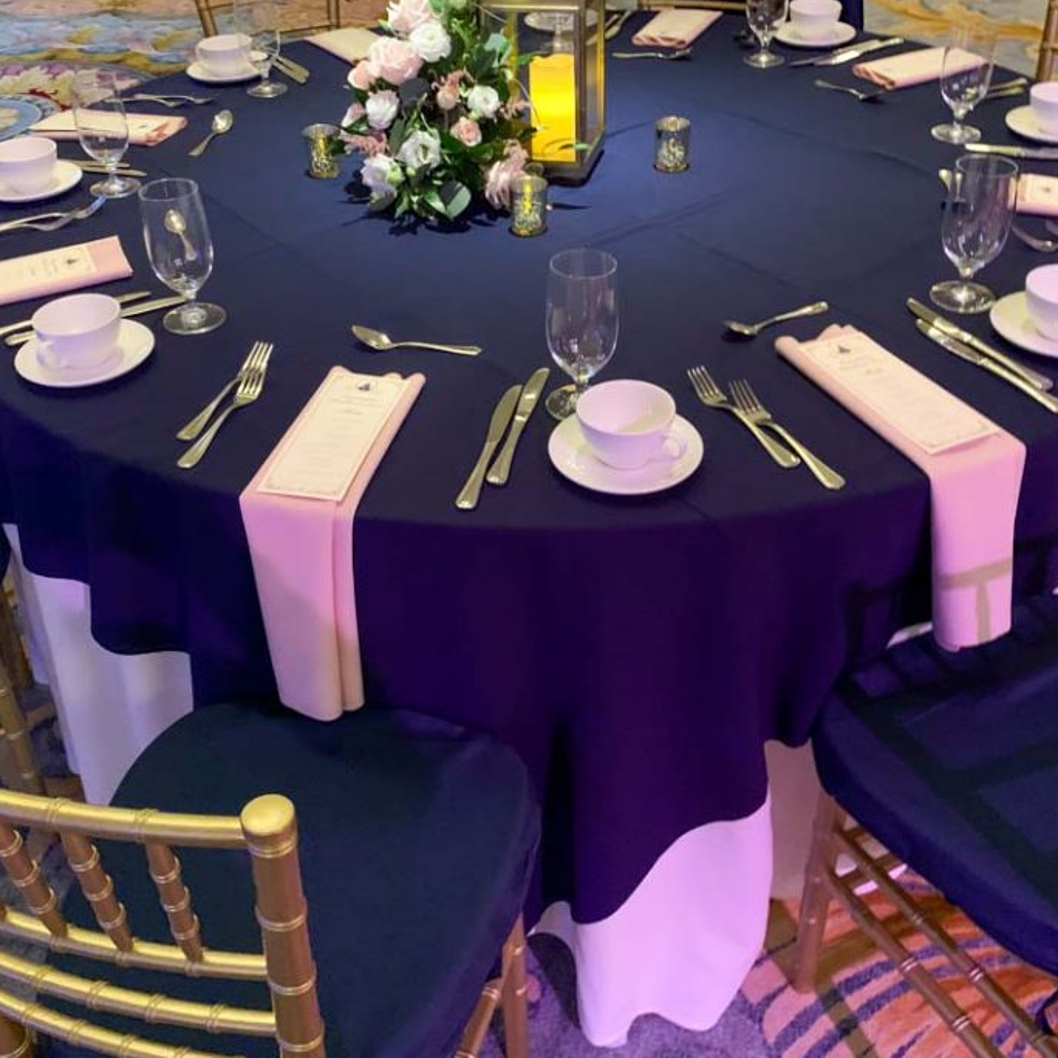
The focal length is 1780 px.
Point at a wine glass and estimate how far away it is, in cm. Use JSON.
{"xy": [580, 320], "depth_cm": 176.4}
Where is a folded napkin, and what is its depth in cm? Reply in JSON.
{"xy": [320, 535], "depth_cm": 168.0}
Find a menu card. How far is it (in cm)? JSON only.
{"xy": [897, 392], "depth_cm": 179.2}
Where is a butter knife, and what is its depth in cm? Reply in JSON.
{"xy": [995, 370], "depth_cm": 183.4}
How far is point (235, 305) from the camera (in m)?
2.010
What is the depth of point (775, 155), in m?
2.330
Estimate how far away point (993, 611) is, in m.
1.778
